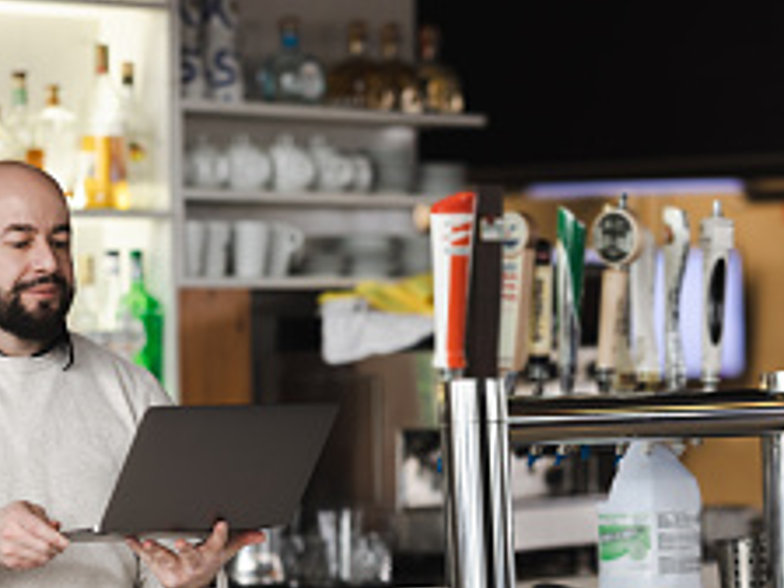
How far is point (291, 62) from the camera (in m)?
6.605
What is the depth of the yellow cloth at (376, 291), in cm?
644.9
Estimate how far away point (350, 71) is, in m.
6.746
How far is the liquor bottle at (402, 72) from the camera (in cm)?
676.6
